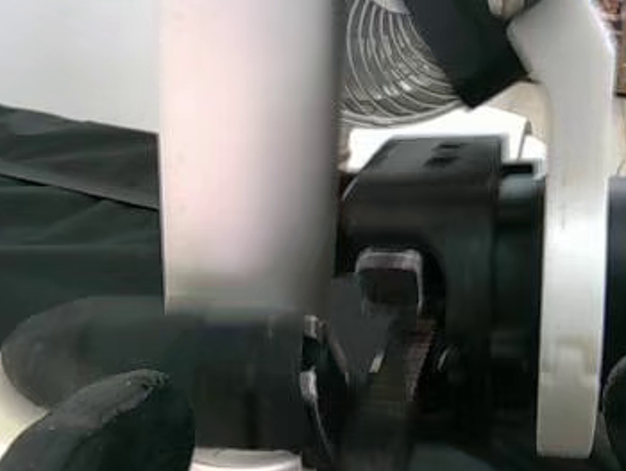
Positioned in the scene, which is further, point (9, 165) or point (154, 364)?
point (9, 165)

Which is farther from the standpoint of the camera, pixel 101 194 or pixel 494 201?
pixel 101 194

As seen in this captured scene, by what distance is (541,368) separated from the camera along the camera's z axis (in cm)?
11.2

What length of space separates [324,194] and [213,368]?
0.041m

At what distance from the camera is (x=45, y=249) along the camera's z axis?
0.331 metres

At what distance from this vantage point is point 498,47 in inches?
4.35

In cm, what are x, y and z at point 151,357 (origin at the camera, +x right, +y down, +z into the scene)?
(-2.6, 2.0, 11.8)

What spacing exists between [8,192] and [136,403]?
1.106 feet

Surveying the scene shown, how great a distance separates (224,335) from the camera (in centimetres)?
11.8

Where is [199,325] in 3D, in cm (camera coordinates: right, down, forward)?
(-1.9, 1.5, 12.0)

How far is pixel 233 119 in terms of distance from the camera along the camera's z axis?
0.131 m

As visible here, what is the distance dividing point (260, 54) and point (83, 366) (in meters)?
0.061

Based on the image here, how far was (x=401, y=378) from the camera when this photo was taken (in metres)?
0.116

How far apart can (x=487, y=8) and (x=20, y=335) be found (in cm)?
9.6

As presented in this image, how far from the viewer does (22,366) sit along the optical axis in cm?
12.7

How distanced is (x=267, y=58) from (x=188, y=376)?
0.183 feet

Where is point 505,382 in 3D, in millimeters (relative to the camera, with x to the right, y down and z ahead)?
(33, 25, 120)

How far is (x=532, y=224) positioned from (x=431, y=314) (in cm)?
2.2

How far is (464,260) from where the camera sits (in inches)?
4.68

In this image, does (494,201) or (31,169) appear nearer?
(494,201)

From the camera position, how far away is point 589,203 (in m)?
0.109
